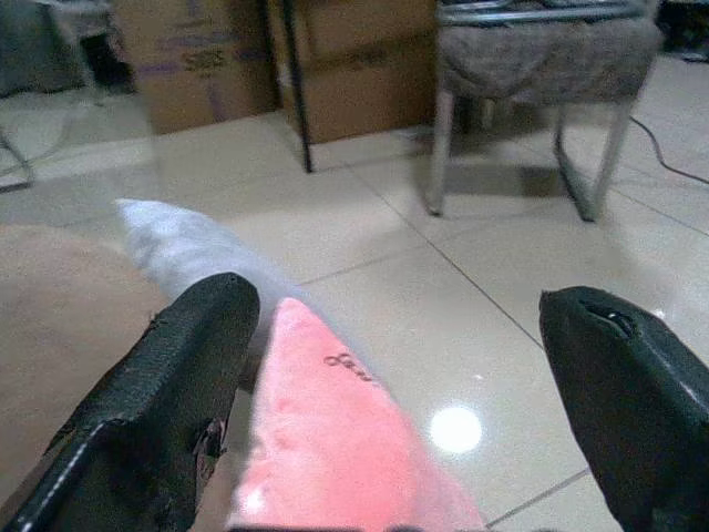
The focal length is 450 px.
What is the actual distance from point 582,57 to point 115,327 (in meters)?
0.891

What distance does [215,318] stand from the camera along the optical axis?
0.079 meters

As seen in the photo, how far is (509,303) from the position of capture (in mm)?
859

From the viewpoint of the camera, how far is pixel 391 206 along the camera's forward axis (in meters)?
1.166

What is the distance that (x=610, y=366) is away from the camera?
0.074m

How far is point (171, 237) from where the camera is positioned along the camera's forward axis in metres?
0.471

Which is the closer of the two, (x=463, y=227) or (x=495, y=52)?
(x=495, y=52)

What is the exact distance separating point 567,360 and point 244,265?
1.306 ft

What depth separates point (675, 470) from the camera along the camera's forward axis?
0.212 feet

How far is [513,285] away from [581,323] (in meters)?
0.857

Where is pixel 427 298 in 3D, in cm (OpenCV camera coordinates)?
(13.1, 6.8, 88.0)

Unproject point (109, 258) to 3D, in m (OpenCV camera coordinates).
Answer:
(-0.240, -0.005, 0.435)

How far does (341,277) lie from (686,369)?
2.907ft

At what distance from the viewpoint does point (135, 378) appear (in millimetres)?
63

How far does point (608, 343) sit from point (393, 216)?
3.477ft

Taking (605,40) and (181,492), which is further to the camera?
(605,40)

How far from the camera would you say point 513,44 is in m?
0.850

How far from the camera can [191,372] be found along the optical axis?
68 millimetres

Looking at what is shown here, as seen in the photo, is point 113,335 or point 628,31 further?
point 628,31

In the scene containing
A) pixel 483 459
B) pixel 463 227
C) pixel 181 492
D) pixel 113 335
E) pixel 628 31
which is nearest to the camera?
pixel 181 492

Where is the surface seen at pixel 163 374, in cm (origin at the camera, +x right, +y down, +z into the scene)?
(-2.8, 1.6, 6.4)

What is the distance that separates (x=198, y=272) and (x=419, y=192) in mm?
871

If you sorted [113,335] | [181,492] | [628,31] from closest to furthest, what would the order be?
[181,492], [113,335], [628,31]
